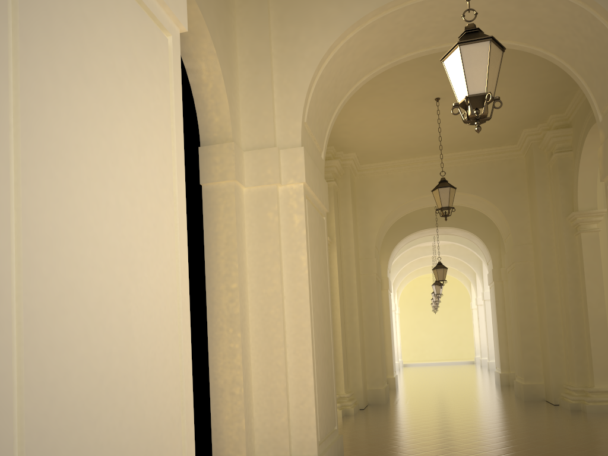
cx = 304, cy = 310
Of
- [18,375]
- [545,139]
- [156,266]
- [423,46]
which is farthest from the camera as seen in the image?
[545,139]

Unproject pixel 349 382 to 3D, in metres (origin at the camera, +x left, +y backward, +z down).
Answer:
(-1.15, -13.17, 1.82)

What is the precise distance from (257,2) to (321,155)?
6.72 ft

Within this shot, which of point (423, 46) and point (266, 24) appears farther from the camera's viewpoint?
point (423, 46)

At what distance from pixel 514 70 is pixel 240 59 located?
5990 millimetres

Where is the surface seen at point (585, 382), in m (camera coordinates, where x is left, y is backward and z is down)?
(-6.15, -11.35, 1.57)

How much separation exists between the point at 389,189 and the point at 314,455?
10.1 metres

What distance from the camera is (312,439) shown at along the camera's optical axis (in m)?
5.88

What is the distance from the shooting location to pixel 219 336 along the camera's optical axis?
19.0ft

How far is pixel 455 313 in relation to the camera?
39.4 metres

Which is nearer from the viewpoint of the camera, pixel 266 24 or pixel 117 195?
pixel 117 195

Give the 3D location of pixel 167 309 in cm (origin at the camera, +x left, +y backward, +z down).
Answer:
(71, -269, -1)

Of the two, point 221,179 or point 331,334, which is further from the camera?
point 331,334

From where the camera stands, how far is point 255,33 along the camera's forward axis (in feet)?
20.4

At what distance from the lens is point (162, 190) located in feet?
8.95

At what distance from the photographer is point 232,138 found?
5.88 m

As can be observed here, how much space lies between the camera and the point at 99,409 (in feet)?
6.86

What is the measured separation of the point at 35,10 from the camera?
74.3 inches

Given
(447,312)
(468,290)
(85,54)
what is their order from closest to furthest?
(85,54), (468,290), (447,312)

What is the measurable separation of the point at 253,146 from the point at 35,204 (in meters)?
4.61

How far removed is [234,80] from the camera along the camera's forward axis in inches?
239

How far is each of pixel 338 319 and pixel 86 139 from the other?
1076 centimetres

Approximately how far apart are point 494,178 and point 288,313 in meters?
9.95
